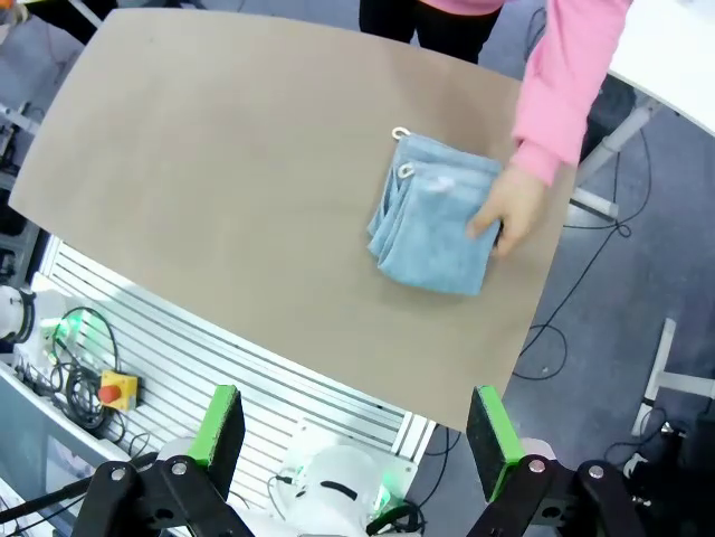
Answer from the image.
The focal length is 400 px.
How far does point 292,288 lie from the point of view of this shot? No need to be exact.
About 63 centimetres.
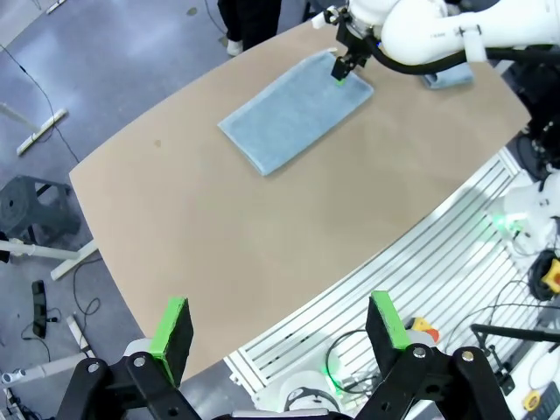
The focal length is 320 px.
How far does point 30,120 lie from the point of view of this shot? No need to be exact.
About 177 centimetres.
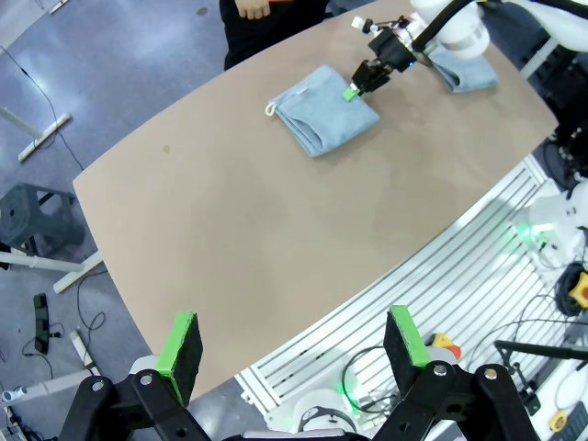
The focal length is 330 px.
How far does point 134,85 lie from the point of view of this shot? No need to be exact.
About 177 centimetres.
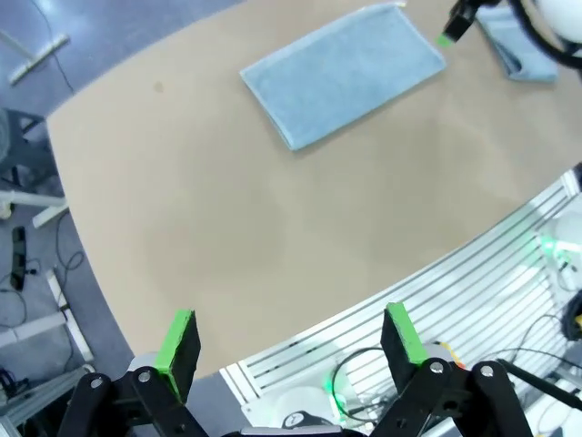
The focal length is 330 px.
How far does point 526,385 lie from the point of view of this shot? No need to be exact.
About 67 centimetres.
